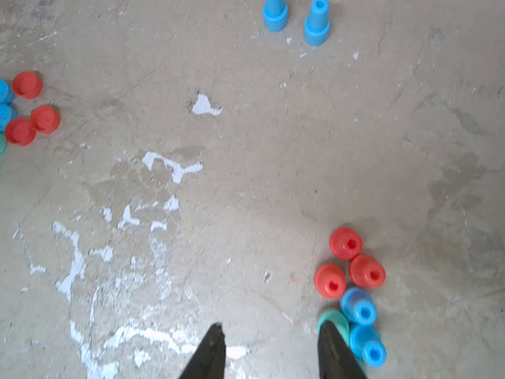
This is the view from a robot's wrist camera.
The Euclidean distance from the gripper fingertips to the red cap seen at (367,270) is 0.133 m.
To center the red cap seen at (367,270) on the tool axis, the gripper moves 0.074 m to the right and 0.058 m down.
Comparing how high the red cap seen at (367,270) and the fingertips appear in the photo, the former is higher.
